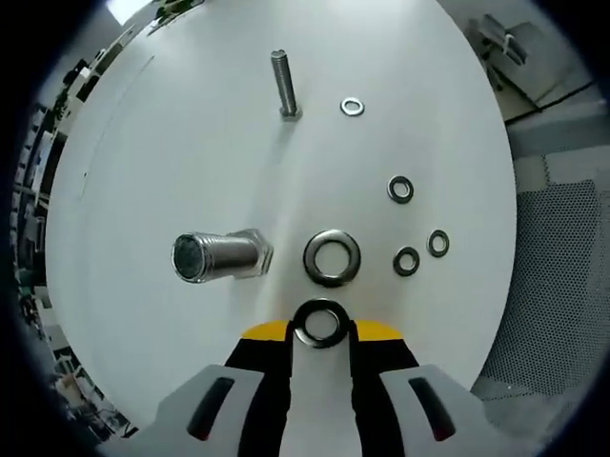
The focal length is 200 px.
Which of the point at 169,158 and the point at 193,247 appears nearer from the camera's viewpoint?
the point at 193,247

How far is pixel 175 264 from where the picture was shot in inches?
2.42

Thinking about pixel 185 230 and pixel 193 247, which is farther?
pixel 185 230

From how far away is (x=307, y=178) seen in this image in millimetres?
131

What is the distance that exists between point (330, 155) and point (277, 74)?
6.6 centimetres

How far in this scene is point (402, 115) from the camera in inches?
5.29

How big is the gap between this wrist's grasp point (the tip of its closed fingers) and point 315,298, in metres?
0.008

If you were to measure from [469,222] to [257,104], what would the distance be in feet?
0.644

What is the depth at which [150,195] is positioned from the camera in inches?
5.24

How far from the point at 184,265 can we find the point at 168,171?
12.9cm

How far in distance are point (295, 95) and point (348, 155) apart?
0.234ft

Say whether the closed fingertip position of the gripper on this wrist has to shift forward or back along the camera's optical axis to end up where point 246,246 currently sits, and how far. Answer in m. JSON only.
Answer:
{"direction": "back", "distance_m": 0.021}

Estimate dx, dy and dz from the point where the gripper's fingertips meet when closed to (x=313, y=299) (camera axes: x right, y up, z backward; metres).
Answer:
(-0.002, 0.007, 0.000)

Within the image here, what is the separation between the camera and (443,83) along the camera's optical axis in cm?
13.9

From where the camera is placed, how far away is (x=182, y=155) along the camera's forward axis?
0.135 m

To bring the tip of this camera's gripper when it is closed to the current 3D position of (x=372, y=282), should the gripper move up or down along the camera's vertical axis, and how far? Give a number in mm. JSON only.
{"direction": "up", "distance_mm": 18}

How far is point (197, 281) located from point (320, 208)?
0.087 meters

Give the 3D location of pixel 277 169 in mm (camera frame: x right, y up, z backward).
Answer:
(-29, 43, -132)

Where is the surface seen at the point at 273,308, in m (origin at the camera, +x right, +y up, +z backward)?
(-0.031, -0.051, -0.124)

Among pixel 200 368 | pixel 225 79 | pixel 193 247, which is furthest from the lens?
pixel 225 79

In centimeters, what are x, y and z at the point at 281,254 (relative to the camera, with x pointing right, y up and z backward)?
(-2.4, -1.4, -12.7)

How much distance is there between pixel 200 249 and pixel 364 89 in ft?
0.551

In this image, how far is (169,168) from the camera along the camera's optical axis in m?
0.135

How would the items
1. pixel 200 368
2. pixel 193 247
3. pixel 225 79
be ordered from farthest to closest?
1. pixel 225 79
2. pixel 200 368
3. pixel 193 247

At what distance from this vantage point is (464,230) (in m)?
0.126

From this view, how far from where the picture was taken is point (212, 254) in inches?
2.63

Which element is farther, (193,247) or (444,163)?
(444,163)
